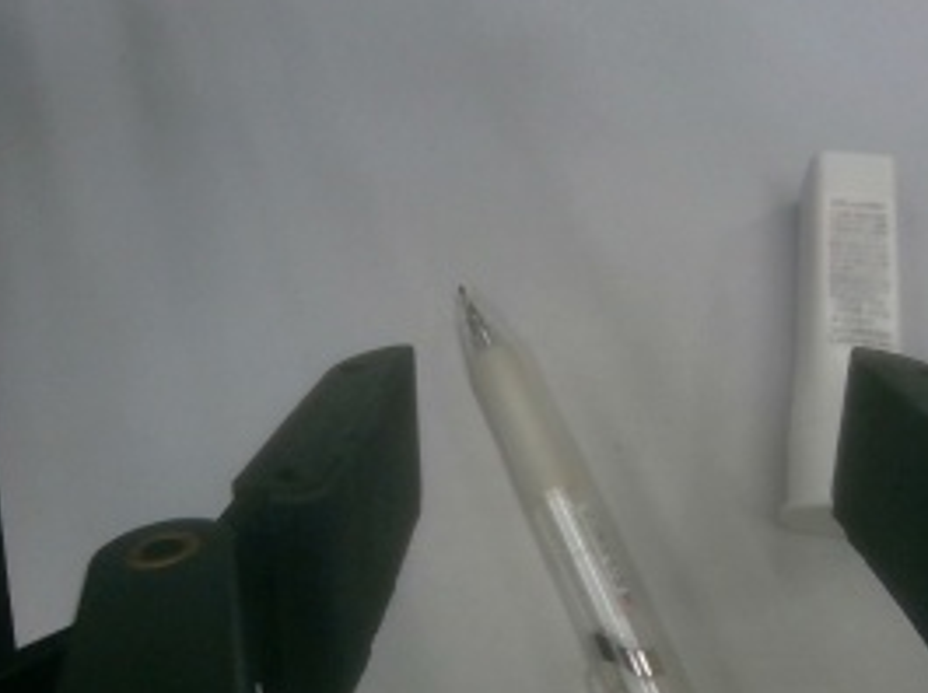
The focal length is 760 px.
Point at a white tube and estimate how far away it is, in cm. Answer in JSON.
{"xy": [842, 320], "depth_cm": 16.1}
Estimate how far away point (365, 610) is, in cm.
8.0
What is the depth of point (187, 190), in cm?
21.5
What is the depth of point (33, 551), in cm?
17.8
